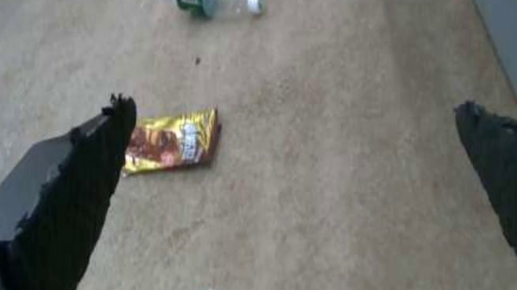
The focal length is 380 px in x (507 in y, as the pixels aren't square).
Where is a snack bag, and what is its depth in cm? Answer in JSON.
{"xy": [167, 143], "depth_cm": 51.9}
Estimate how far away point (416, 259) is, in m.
0.36
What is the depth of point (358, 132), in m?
0.47
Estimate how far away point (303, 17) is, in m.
0.61
